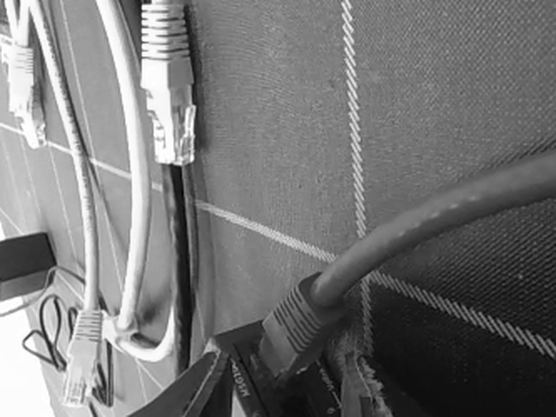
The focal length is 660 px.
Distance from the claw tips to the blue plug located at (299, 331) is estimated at 0.015 m.
